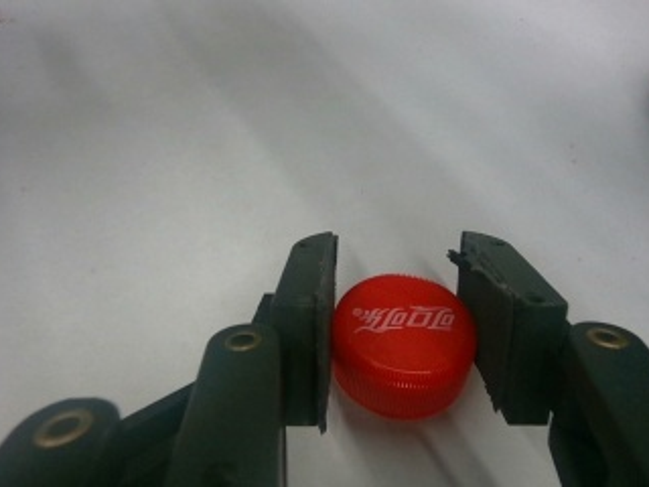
Operator: i need the depth for the red cap seen at [400, 343]
Answer in a sentence.
Robot: From the look of it, the red cap seen at [400, 343] is 0.074 m from the camera.
Operator: Checking: how far is pixel [145, 74] from the red cap seen at [400, 343]? Answer in a sentence.
Robot: distance from pixel [145, 74] to the red cap seen at [400, 343] is roughly 0.139 m
Operator: i need the depth for pixel [329, 419]
Answer in a sentence.
Robot: From the look of it, pixel [329, 419] is 0.097 m from the camera.
Operator: Who's farther from the camera here, pixel [37, 260] or pixel [357, 55]? Answer in a sentence.
Robot: Of pixel [37, 260] and pixel [357, 55], the more remote from the camera is pixel [357, 55].
Operator: How far away does pixel [366, 414] sit from the point where this was shot? Answer in a sentence.
Robot: Pixel [366, 414] appears at a camera distance of 0.096 m.
Operator: how far pixel [357, 55] from pixel [366, 414]
Answer in a sentence.
Robot: Measured point to point, pixel [357, 55] and pixel [366, 414] are 0.118 m apart.
Operator: Tell me which of pixel [1, 67] and pixel [145, 189] sits nearer to the lens. Answer in a sentence.
Robot: Of pixel [1, 67] and pixel [145, 189], the shallower in depth is pixel [145, 189].
Operator: Pixel [145, 74] closer than 0.07 m to the lens?
Robot: Nope
